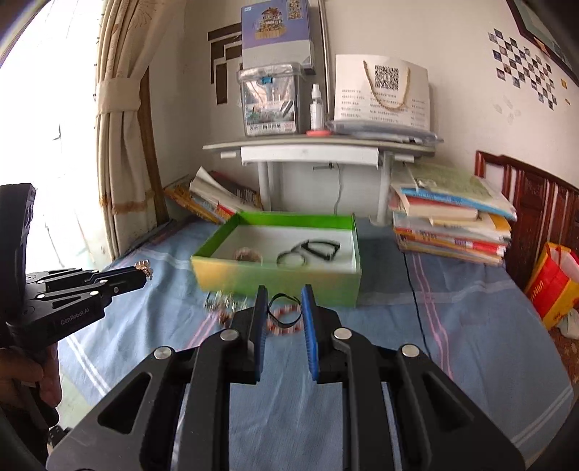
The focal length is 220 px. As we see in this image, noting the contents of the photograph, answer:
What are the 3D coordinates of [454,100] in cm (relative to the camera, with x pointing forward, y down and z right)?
(42.4, -39.8, 49.7)

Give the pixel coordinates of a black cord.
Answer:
(318,248)

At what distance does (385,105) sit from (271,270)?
1.439 feet

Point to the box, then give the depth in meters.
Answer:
(279, 275), 0.324 meters

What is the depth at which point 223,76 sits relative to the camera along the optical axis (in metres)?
0.570

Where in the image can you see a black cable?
[415, 301]

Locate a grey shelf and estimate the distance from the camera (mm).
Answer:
(318, 149), 350 mm

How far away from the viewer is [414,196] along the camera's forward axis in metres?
0.383

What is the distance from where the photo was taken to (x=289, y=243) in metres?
0.500

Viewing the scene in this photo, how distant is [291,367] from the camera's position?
246 mm

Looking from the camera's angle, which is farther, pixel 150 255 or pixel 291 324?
pixel 150 255

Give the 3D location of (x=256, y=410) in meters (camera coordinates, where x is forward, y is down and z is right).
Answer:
(0.191, 0.196, -0.033)

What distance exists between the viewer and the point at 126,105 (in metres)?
0.372

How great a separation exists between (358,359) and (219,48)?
0.840 metres

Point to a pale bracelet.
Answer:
(248, 254)

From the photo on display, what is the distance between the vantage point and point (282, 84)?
0.424 metres

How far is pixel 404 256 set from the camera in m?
0.432

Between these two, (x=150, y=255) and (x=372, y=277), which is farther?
(x=150, y=255)

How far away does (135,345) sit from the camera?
0.256m

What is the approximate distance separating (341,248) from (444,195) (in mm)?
244

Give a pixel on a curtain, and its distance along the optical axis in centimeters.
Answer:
[123,145], 41.5 centimeters

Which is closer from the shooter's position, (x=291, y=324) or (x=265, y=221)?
(x=291, y=324)

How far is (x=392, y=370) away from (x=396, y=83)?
1.795 ft
